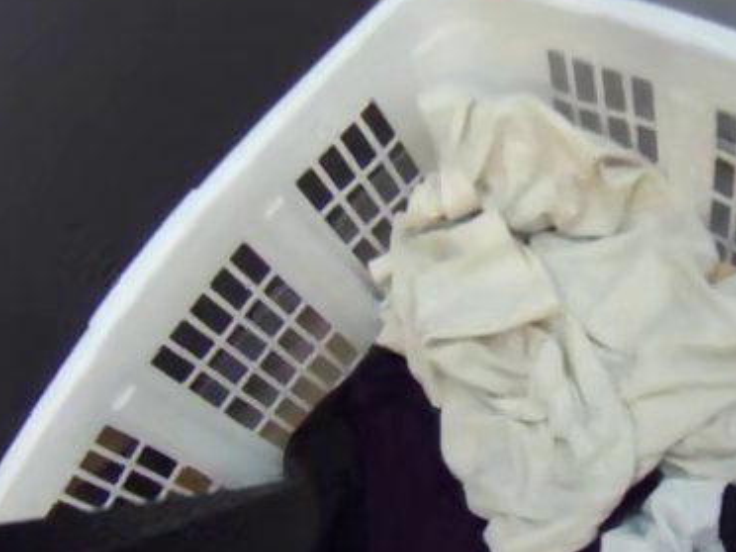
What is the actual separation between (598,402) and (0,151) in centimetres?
79.9

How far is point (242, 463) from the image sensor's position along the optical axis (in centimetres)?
49.9

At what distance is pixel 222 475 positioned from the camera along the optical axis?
1.614ft

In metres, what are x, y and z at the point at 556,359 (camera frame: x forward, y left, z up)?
(0.384, -0.109, -0.048)

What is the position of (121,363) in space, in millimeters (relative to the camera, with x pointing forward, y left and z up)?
(407, 156, -51)

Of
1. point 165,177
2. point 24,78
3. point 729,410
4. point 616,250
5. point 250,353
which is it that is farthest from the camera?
point 165,177

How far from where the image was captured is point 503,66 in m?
0.439

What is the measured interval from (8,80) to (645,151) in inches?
30.26

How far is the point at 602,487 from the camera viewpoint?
345 mm

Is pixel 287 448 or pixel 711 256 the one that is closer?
pixel 711 256

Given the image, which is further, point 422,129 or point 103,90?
point 103,90

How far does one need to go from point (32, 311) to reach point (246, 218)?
0.658 metres

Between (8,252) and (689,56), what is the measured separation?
34.27 inches

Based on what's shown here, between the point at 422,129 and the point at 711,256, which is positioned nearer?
the point at 711,256

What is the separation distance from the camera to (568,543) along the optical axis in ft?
1.137

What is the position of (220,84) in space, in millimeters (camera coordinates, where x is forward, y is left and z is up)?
(1000, 233, 290)

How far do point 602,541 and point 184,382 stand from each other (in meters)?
0.283

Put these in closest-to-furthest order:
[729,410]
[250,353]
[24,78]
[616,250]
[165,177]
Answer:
[729,410]
[616,250]
[250,353]
[24,78]
[165,177]

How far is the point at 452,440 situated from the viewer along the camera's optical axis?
15.97 inches

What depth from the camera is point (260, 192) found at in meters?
0.430

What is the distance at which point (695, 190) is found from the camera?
401mm

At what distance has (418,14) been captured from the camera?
0.446m

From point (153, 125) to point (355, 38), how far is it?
1.977ft
